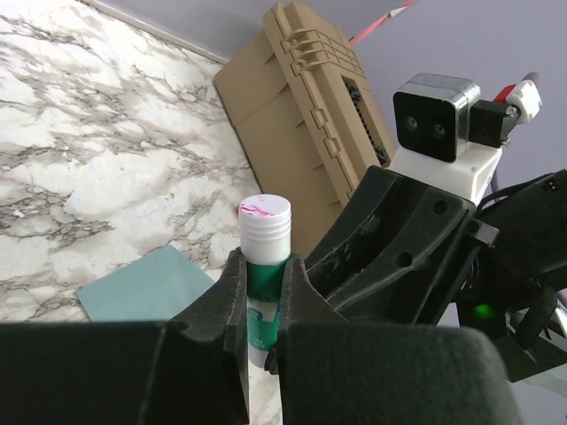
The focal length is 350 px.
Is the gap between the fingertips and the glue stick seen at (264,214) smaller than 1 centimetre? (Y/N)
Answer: N
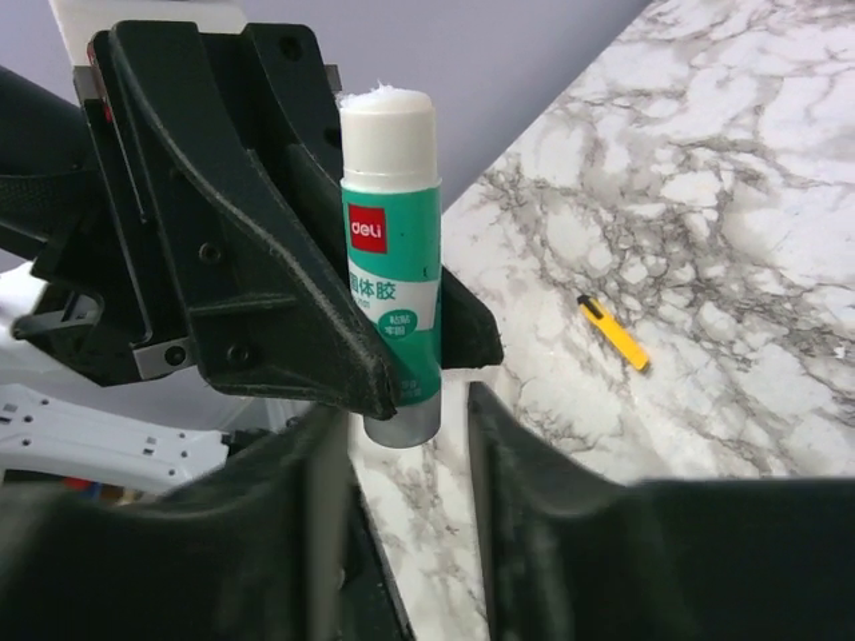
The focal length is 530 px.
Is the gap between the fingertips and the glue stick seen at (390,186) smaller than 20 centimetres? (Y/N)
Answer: Y
